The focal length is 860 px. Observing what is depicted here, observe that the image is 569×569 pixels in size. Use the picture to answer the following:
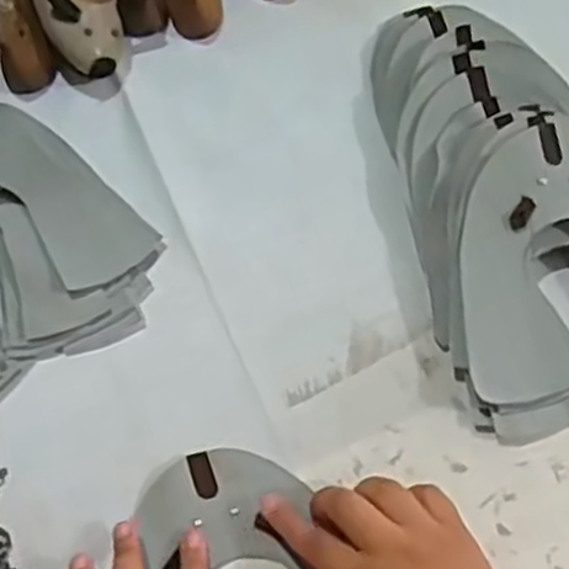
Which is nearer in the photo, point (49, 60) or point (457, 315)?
point (457, 315)

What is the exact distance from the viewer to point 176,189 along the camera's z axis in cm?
57.6

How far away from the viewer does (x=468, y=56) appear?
58.4 centimetres

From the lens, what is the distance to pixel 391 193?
57.3 centimetres

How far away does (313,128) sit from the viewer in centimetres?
60.0

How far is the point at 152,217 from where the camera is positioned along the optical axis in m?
0.563

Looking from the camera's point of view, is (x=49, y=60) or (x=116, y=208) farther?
(x=49, y=60)

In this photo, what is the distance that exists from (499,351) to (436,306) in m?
0.048

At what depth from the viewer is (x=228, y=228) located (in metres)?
0.565

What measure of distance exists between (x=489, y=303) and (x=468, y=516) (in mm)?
123

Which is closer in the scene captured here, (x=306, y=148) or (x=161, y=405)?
(x=161, y=405)

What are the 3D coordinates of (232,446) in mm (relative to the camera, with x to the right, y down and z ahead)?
(-30, 94, 497)

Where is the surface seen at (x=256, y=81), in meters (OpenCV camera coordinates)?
(-0.020, -0.148, 0.620)

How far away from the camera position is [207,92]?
0.614m

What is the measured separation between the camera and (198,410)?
50.8 centimetres

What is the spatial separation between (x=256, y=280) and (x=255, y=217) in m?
0.047

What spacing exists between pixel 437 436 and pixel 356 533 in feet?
0.308

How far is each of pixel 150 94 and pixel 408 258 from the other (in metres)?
0.222

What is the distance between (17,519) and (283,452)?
153mm

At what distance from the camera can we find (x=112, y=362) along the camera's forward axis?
0.521 metres

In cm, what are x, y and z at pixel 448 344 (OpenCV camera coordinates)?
(9.9, 3.6, 51.9)
